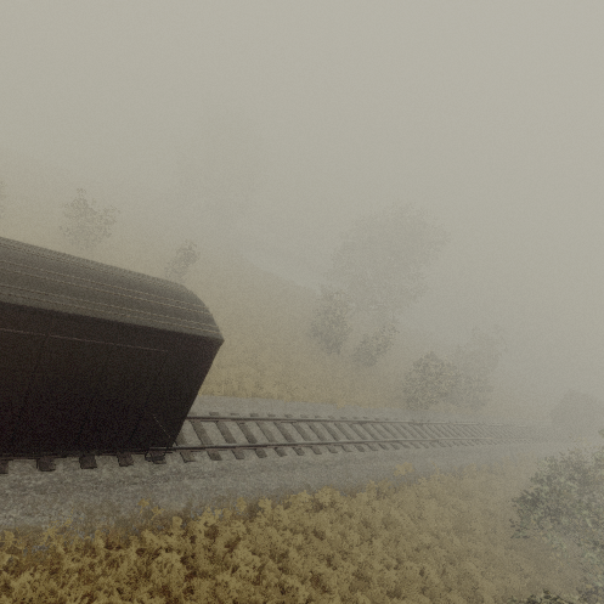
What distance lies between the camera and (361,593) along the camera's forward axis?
458 inches

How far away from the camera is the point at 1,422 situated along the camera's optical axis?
24.4 ft

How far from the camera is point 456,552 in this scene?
15.3 m

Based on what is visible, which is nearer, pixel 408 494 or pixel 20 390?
pixel 20 390

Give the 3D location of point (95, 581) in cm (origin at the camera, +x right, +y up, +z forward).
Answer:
(-468, -633, 805)

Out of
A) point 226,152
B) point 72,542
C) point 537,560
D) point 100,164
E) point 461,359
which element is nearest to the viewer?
point 72,542

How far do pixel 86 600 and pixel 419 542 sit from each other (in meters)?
12.2

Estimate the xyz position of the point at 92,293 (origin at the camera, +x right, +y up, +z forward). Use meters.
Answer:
(-4.61, 0.18, 8.19)

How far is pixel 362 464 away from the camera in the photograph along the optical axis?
17.7m

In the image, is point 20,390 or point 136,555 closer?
point 20,390

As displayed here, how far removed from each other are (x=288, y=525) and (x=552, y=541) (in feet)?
43.7

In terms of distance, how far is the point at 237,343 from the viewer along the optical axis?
2431 cm

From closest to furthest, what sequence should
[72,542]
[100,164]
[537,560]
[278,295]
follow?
1. [72,542]
2. [537,560]
3. [278,295]
4. [100,164]

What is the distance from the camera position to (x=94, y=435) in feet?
29.2

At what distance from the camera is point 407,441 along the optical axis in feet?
72.1

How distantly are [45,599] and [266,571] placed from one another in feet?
17.8

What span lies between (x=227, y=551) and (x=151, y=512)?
8.25 feet

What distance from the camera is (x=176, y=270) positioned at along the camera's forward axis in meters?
28.2

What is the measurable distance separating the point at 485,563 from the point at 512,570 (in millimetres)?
1547

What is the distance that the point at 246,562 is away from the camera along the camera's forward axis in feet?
33.5

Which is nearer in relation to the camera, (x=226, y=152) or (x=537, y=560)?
(x=537, y=560)
